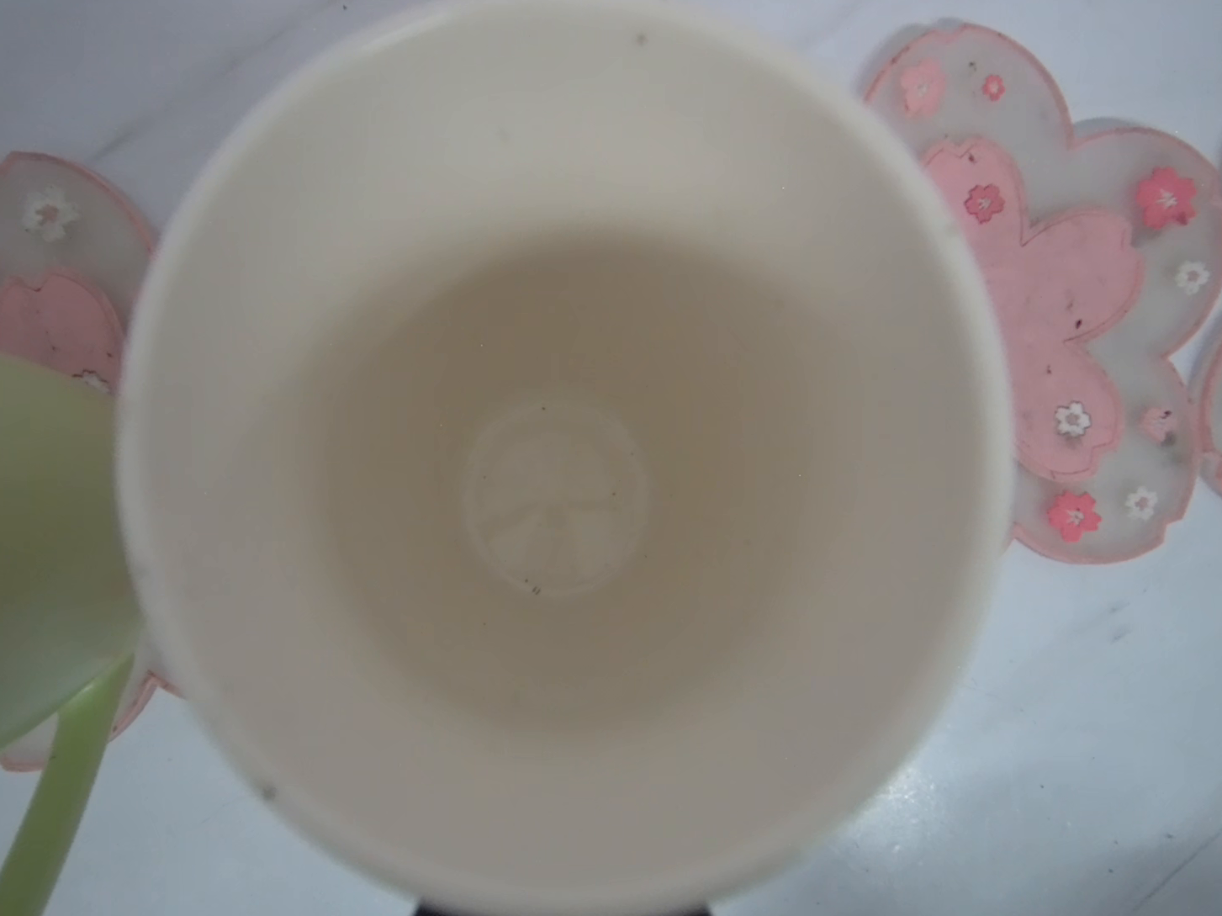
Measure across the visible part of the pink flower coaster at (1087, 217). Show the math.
True size ≈ 14.3 cm
Edge pixels: (1008, 38), (1171, 521)
Size in pixels = √((1171 − 1008)² + (521 − 38)²) = 510 px
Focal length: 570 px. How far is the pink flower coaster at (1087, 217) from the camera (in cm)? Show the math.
Distance = focal length × true size / size in pixels = 570 × 14.3 / 510 = 16.0 cm
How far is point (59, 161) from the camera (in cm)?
15.5
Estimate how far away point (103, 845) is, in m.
0.16
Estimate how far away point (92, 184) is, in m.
0.16
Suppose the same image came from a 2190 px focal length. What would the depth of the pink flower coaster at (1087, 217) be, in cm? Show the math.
Distance = focal length × true size / size in pixels = 2190 × 14.3 / 510 = 61.4 cm
